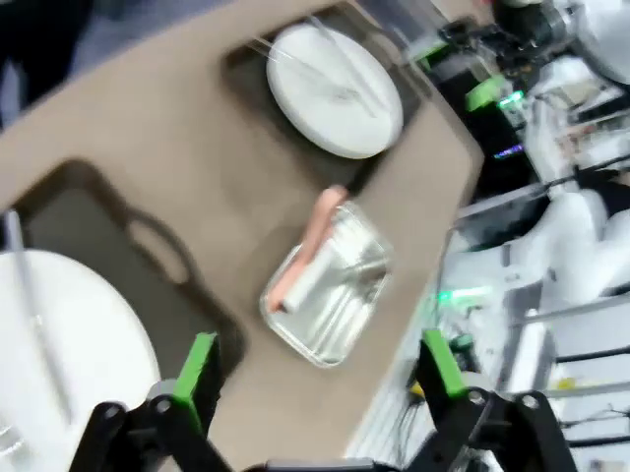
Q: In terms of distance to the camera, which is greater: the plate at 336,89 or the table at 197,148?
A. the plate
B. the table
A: A
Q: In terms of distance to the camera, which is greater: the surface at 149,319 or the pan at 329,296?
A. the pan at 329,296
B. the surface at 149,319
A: A
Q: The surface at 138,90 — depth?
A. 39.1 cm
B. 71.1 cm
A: A
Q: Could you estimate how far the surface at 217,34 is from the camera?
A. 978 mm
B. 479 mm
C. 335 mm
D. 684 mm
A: B
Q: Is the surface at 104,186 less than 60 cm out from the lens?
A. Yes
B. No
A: A
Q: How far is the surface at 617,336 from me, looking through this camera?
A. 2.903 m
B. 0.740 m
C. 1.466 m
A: C
